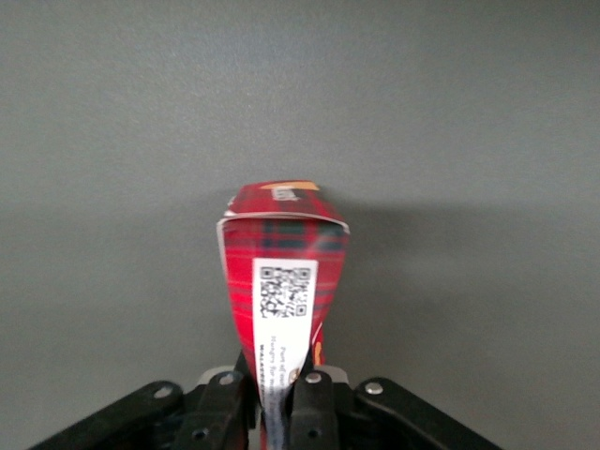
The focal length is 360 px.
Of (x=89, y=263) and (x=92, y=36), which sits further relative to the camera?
(x=89, y=263)

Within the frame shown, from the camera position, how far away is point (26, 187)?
226 millimetres

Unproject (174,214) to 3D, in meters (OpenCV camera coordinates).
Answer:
(-0.081, -0.010, 0.230)

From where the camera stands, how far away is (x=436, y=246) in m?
0.23

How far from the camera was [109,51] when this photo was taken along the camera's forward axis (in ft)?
0.70

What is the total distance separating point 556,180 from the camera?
22.8cm

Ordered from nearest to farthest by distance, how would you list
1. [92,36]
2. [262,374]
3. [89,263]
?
[262,374]
[92,36]
[89,263]

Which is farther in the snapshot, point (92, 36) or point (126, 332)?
point (126, 332)

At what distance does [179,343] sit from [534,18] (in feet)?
0.98

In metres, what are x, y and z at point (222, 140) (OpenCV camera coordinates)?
(-0.049, -0.055, 0.222)

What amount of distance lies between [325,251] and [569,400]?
9.91 inches

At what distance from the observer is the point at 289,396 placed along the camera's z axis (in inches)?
4.66

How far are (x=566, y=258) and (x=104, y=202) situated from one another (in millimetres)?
300

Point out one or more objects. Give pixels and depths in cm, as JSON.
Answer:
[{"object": "red cookie box", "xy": [282, 280], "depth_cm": 11.8}]

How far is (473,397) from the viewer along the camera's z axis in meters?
0.25

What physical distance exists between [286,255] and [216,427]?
0.172 ft

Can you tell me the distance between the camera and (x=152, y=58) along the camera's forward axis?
0.21 metres

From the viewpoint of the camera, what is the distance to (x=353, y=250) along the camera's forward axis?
0.23 meters
